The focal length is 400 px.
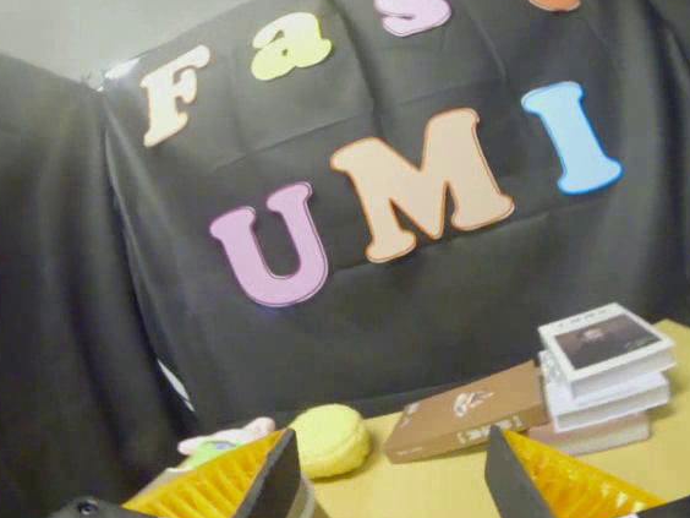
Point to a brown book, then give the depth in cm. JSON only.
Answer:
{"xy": [465, 414], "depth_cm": 56.6}

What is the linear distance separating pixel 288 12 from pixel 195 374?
1293mm

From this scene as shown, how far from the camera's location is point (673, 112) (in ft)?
2.292

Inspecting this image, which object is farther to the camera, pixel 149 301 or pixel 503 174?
pixel 149 301

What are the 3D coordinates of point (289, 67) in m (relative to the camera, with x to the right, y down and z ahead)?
(-0.175, -0.616, 1.011)

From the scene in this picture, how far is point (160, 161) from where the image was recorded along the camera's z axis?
1.161 meters

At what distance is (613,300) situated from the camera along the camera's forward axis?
0.805 m

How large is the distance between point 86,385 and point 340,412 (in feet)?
2.361

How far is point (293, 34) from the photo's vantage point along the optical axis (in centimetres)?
100.1

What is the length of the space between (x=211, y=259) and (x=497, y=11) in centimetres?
113.4

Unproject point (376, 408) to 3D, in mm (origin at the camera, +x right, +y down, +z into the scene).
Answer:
(75, 458, 1007)

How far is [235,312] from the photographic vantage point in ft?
3.624

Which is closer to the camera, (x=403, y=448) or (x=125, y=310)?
(x=403, y=448)

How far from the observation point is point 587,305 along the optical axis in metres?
0.830

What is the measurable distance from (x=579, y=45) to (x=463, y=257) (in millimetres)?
744

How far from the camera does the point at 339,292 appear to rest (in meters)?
1.017

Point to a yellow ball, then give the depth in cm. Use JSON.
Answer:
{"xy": [330, 439], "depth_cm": 57.8}

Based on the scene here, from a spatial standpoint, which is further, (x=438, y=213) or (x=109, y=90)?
(x=109, y=90)

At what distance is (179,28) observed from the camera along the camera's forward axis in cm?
117.0
